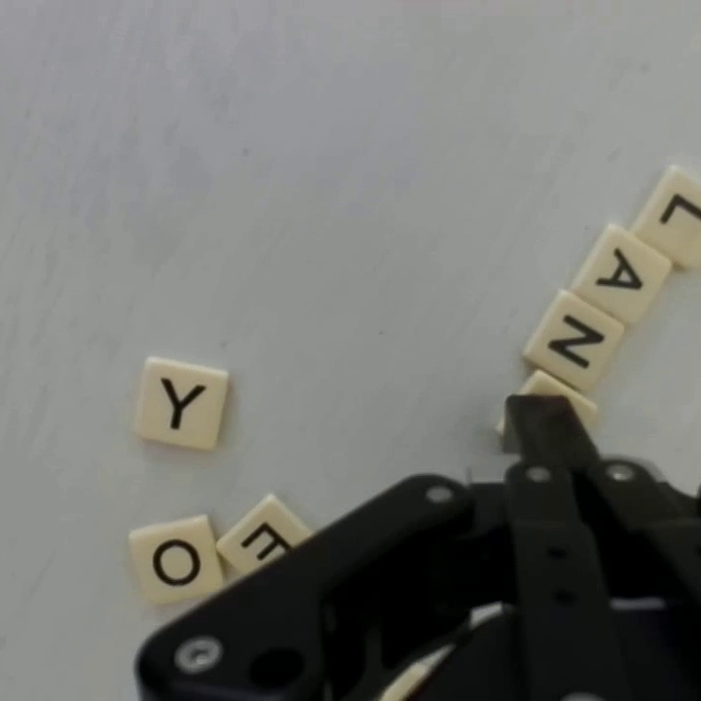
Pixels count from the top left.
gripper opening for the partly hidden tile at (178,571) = 19 millimetres.
